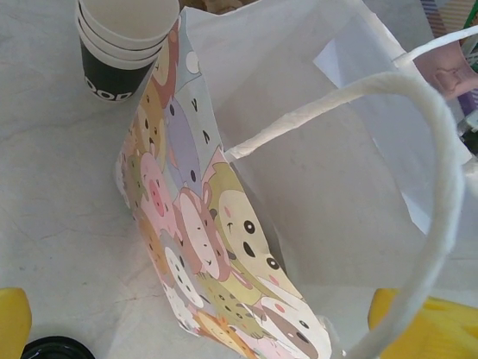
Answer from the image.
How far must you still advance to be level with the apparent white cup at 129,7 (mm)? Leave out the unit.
255
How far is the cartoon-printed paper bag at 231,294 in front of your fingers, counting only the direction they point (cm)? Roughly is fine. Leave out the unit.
7
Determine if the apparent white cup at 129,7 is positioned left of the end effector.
yes
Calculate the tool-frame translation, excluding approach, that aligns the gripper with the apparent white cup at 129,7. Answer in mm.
left 57, then up 78
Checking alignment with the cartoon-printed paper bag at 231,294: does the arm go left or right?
right
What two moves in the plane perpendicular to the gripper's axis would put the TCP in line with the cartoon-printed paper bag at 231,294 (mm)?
right 19, then down 69
